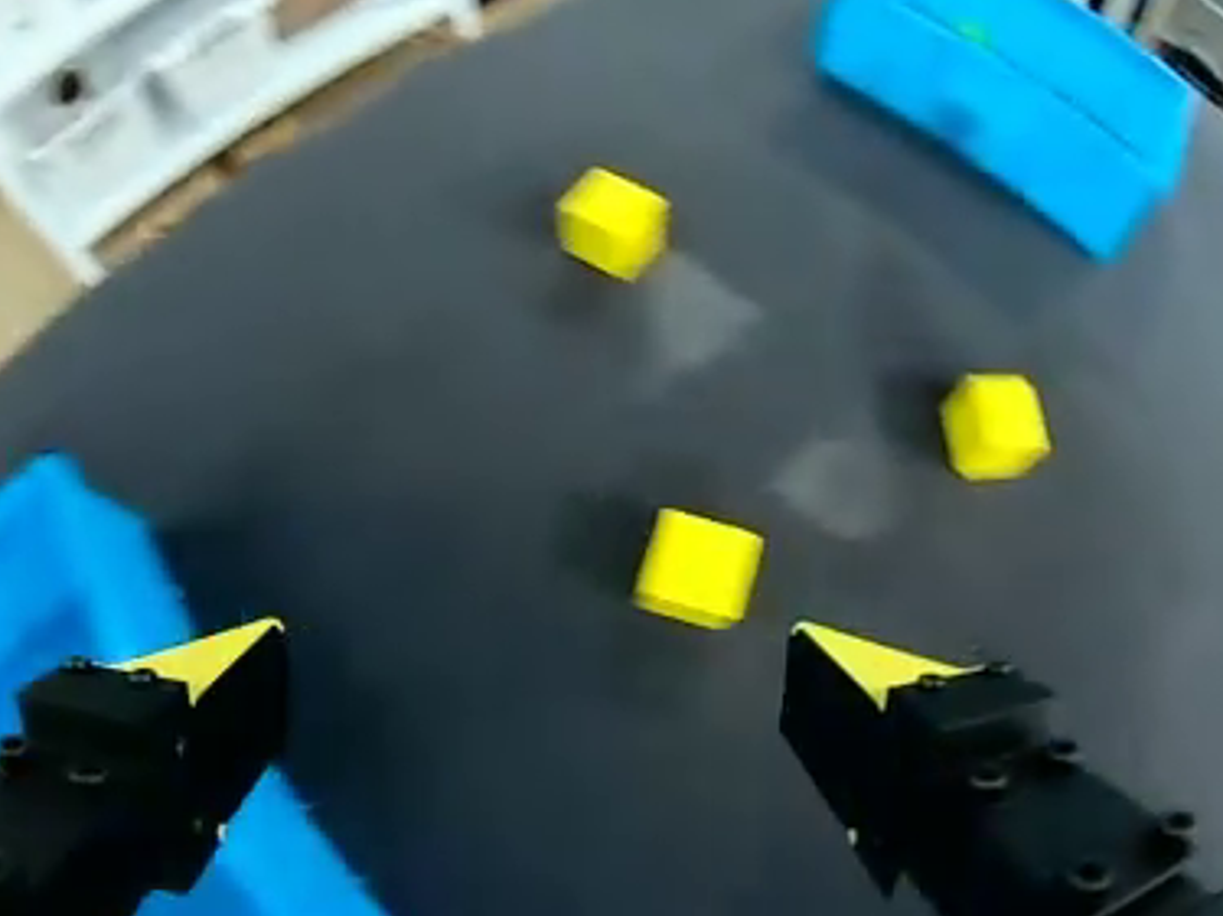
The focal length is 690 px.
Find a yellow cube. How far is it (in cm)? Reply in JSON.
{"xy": [702, 562], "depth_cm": 21.3}
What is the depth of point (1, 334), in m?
1.27
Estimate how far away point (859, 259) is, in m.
0.30
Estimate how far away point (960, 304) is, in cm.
28.7
